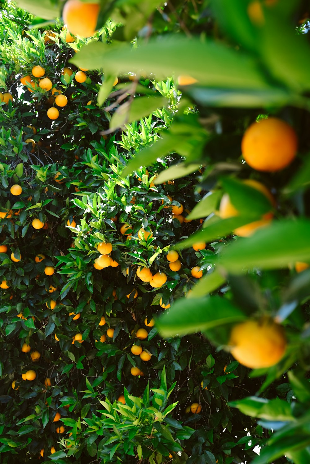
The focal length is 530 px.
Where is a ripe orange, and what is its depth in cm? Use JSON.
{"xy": [234, 212], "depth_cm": 71.1}
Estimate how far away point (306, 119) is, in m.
0.69
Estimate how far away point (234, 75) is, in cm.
50.0
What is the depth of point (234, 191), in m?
0.64
